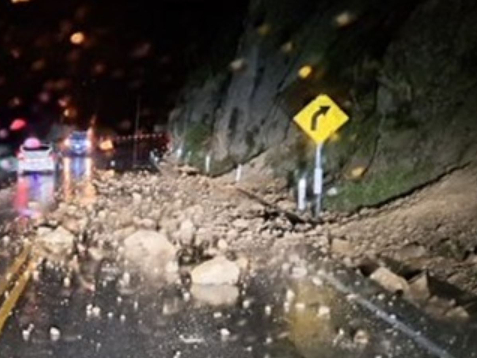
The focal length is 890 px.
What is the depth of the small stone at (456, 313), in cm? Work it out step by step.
Edges: (446, 313), (469, 315)
Actual size ≈ 28.4 cm
Size in pixels = √((469 − 446)² + (315 − 313)²) = 23 px
Depth = focal length × actual size / size in pixels = 890 × 28.4 / 23 = 1099.0 cm
